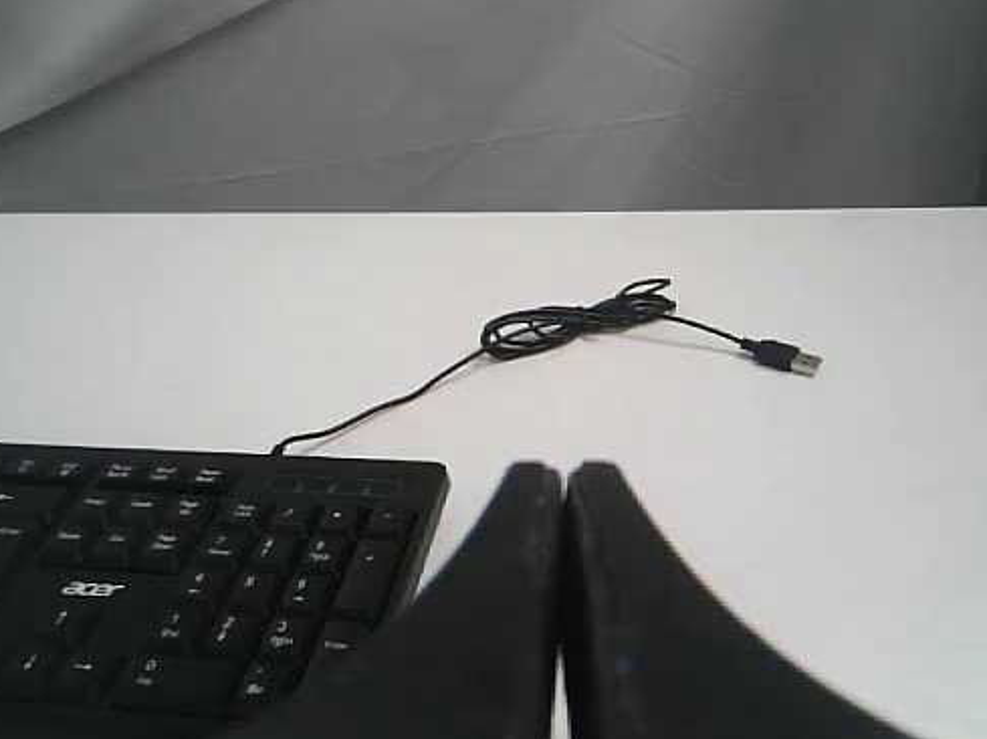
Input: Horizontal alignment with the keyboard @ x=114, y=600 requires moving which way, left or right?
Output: left
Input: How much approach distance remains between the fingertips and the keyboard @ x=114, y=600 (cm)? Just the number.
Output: 19.8
